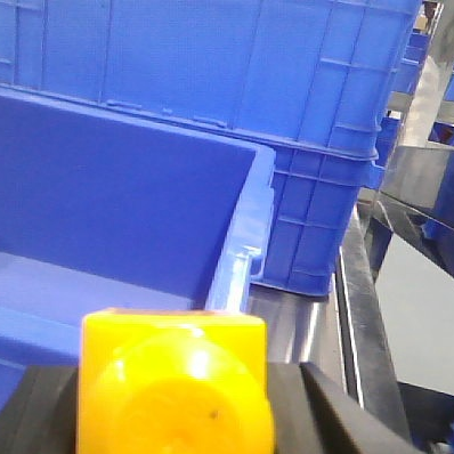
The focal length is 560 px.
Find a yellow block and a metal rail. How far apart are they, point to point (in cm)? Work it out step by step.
Yellow block: at (176, 427), depth ≈ 7.8 cm
Metal rail: at (363, 331), depth ≈ 54.5 cm
Offset in the image plane ≈ 19.4 cm
Depth offset = 54.5 − 7.8 = 46.7 cm
Distance = √(offset in the image plane² + depth offset²) = √(19.4² + 46.7²) = 50.6 cm
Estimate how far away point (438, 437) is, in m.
0.99
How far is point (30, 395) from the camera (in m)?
0.10
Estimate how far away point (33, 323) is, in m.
0.23
